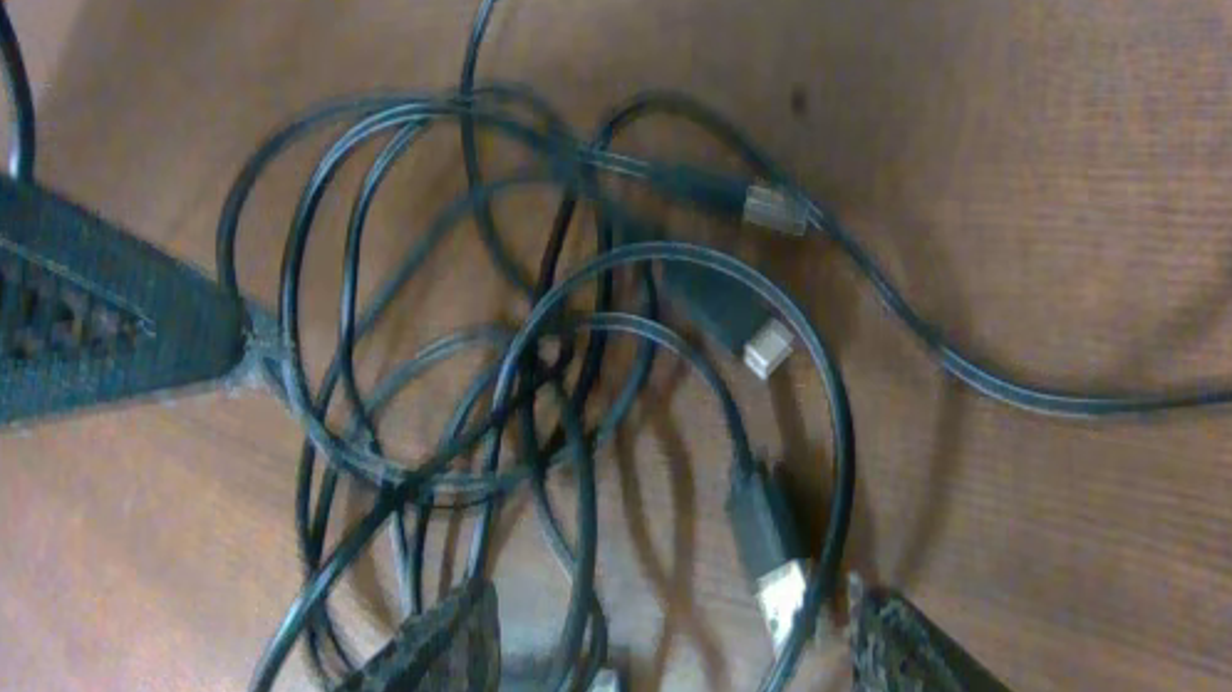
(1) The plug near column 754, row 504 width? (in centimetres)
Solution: around 1.1 centimeters
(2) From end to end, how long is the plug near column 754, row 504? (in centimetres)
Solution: around 2.7 centimeters
